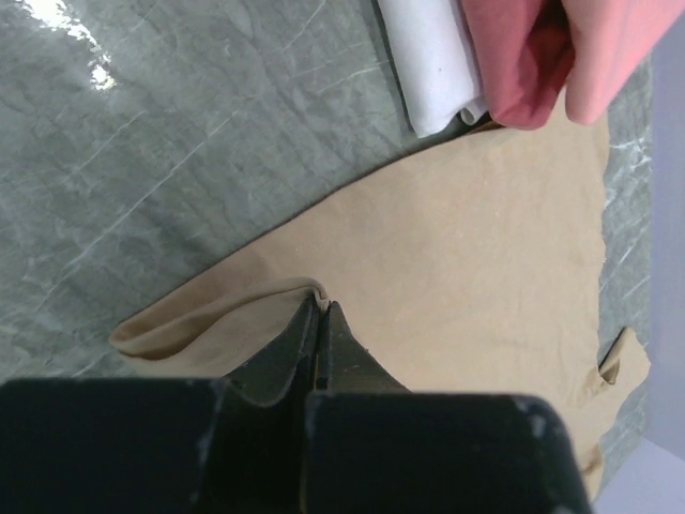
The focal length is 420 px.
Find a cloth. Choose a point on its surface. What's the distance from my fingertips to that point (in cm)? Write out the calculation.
Where the fingertips would meet: at (324, 309), depth ~ 14.9 cm
Cloth: at (429, 38), depth ~ 17.9 cm
Ahead = object depth - fingertip depth = 17.9 - 14.9 = 3.0 cm
Right of the fingertips ~ 4.4 cm
Down from the fingertips ~ -11.3 cm
Distance = sqrt(ahead**2 + right**2 + down**2) = sqrt(3.0**2 + 4.4**2 + (-11.3)**2) = 12.5 cm
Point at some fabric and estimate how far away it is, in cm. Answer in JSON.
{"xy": [529, 43], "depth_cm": 19.1}
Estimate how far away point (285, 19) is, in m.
0.168
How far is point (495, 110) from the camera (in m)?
0.201
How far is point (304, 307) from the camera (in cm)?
13.4
